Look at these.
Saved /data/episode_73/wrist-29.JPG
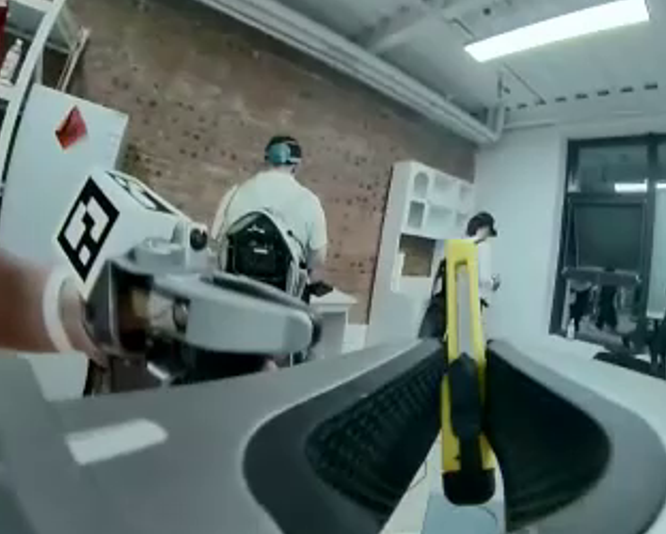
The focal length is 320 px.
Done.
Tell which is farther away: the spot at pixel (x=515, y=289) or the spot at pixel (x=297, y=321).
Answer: the spot at pixel (x=515, y=289)
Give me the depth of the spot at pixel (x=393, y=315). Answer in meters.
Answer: 2.91 m
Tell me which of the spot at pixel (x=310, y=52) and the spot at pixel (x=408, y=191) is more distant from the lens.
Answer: the spot at pixel (x=408, y=191)
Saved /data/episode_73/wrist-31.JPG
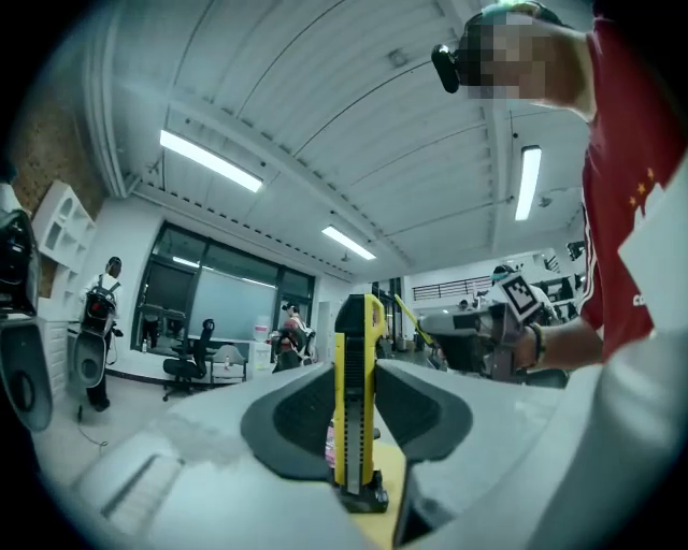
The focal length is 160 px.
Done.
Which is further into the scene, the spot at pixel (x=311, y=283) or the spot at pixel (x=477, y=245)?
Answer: the spot at pixel (x=311, y=283)
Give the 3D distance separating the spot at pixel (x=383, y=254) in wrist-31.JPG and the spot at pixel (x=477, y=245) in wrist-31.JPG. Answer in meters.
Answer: 2.11 m
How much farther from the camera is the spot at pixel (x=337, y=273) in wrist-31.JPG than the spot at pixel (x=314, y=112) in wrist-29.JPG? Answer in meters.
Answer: 1.90 m
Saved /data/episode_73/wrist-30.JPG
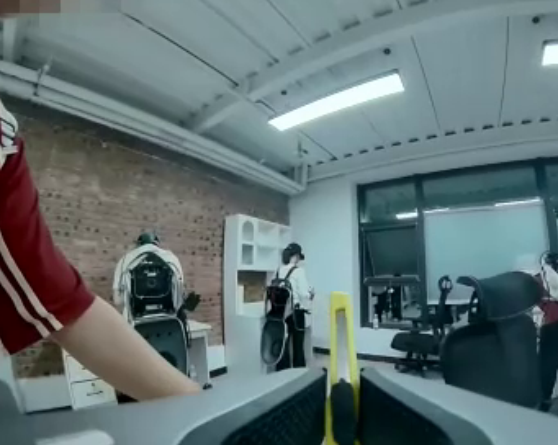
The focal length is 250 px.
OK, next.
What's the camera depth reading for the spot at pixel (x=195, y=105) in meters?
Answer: 2.56 m
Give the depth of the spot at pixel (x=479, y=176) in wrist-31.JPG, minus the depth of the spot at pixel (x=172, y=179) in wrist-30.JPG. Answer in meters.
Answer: -1.34 m
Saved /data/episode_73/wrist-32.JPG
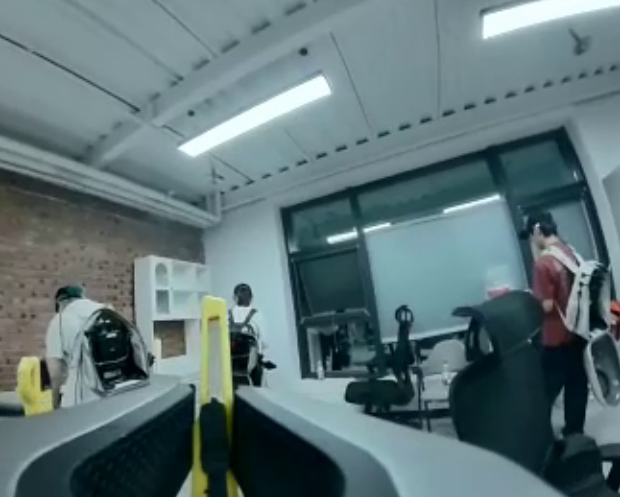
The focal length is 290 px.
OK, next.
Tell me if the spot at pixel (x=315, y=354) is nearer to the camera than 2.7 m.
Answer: no
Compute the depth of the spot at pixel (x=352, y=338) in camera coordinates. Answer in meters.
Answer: 3.38 m
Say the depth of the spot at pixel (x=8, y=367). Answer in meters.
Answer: 1.27 m
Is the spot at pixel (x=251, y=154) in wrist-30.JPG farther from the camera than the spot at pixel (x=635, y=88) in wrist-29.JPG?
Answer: yes
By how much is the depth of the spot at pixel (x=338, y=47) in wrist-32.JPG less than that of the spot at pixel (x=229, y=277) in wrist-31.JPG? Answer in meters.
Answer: 0.90 m
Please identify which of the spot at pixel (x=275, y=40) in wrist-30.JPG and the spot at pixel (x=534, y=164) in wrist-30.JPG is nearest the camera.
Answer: the spot at pixel (x=275, y=40) in wrist-30.JPG
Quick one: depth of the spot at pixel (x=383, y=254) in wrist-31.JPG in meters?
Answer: 3.63 m
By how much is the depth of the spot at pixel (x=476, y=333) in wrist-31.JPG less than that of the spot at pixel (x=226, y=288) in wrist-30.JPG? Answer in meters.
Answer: 2.80 m
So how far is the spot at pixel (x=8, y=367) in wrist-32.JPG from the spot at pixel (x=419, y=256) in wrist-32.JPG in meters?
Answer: 4.01 m
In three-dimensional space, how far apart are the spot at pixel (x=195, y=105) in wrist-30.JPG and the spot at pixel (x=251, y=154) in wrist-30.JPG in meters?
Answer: 1.19 m
